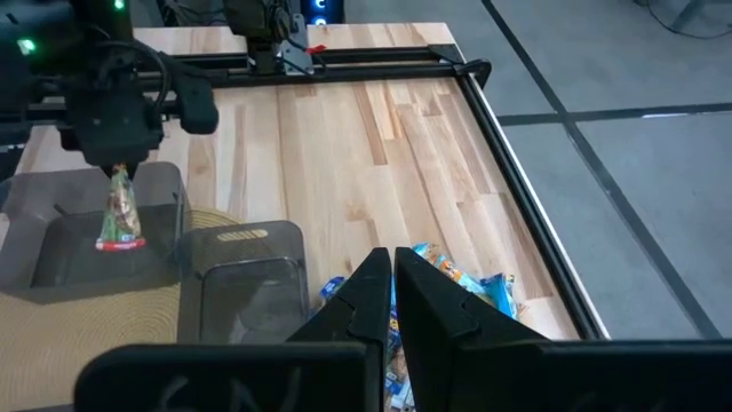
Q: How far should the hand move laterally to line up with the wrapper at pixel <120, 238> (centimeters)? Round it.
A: left 26
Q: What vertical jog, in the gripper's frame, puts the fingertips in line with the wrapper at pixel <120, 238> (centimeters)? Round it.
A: down 11
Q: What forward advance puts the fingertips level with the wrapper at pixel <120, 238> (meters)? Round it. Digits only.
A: 0.24
